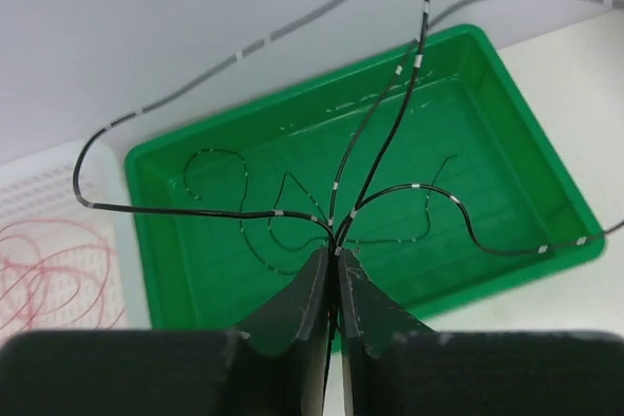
Along the tool axis, the white basket at (68, 262) sits beyond the tool tip by 16.2 centimeters.
The remaining forward travel before the fingers are even with the green tray at (469, 114) is 27.7 centimeters.
Taken left-right from the claw, the green tray at (469, 114) is located 15.9 centimeters to the right.
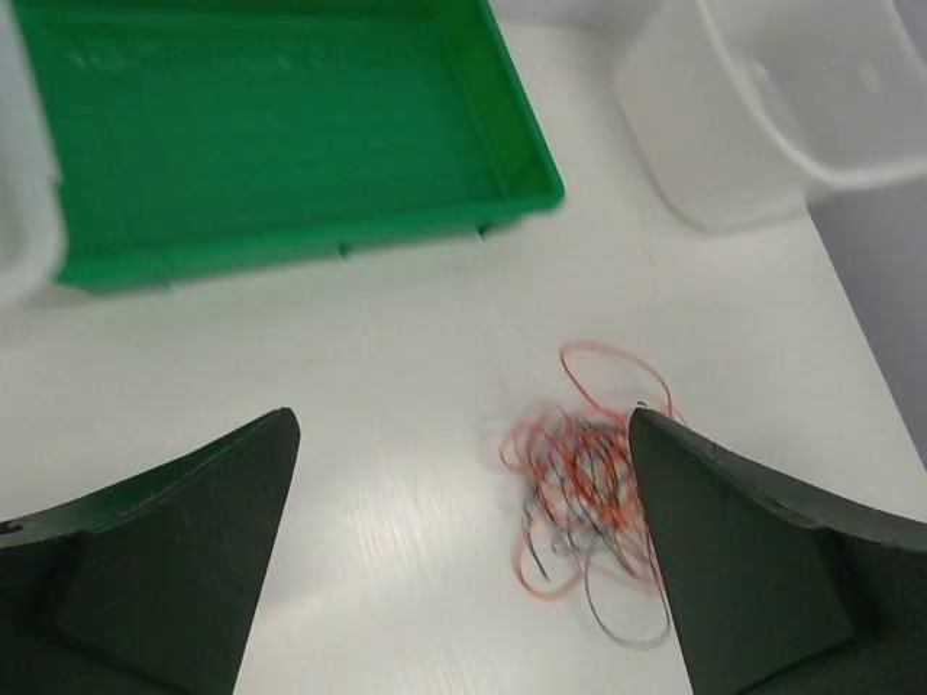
Along the tool axis, the green tray at (233, 133) sits beyond the tool tip by 32.8 centimeters.
Taken left-right from the claw, the green tray at (233, 133) is located 17.9 centimeters to the left.
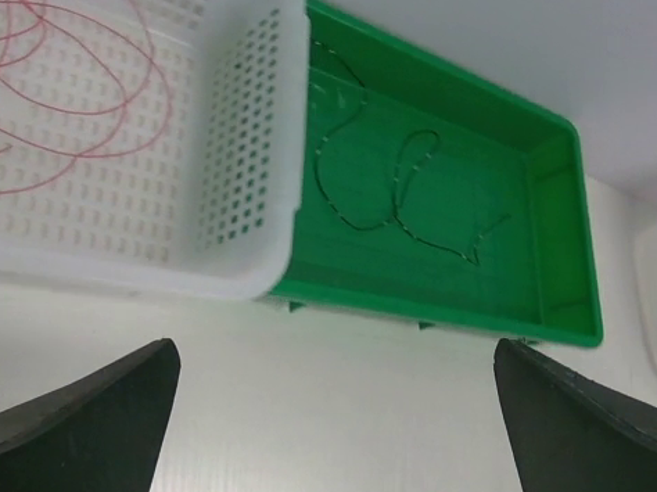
Along the tool axis, the green tray at (442, 214) sits beyond the tool tip by 30.8 centimeters.
Taken left-right from the claw, the green tray at (442, 214) is located 10.1 centimeters to the right.
